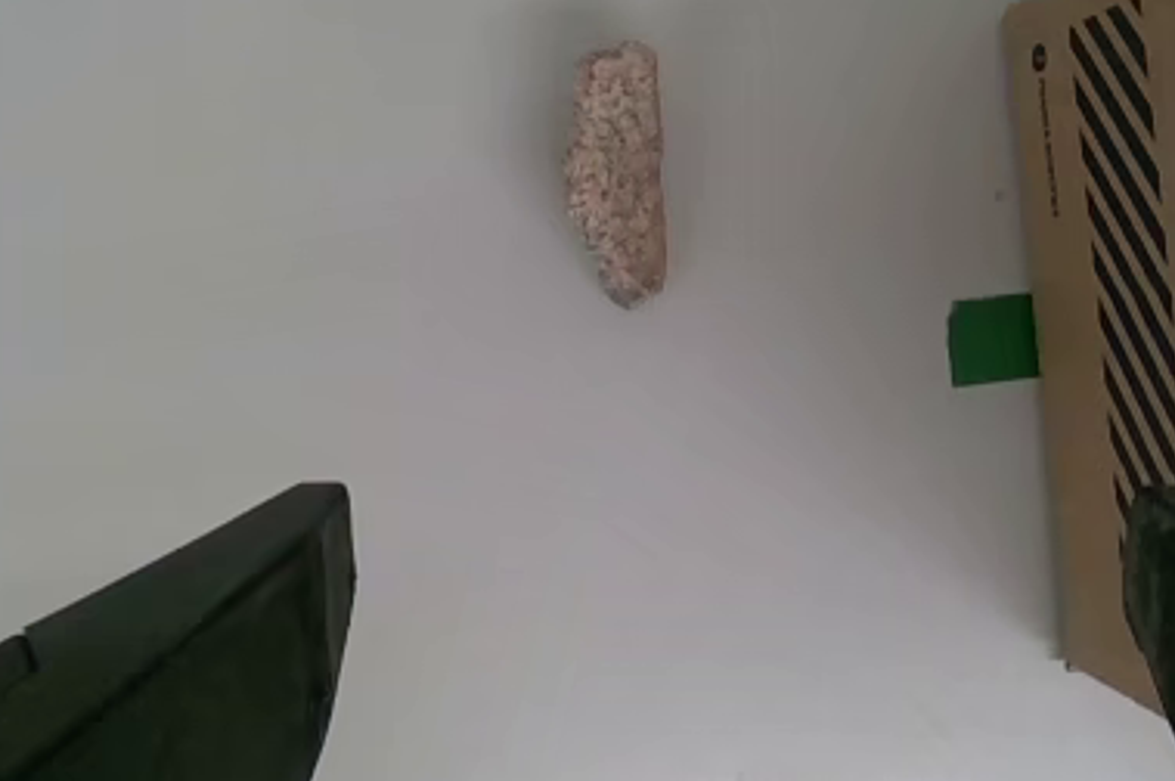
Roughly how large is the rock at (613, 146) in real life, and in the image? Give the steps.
Real size ≈ 6.7 cm
Endpoints: (610, 51), (619, 302)
Size in the image = √((619 − 610)² + (302 − 51)²) = 251 px
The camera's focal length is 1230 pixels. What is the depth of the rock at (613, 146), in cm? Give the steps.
Distance from the camera = focal length × real size ÷ size in the image = 1230 × 6.7 ÷ 251 = 32.8 cm
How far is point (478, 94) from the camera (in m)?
0.336
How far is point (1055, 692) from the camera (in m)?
0.366
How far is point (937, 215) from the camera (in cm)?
35.7
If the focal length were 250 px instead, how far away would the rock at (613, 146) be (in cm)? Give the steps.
Distance from the camera = focal length × real size ÷ size in the image = 250 × 6.7 ÷ 251 = 6.7 cm
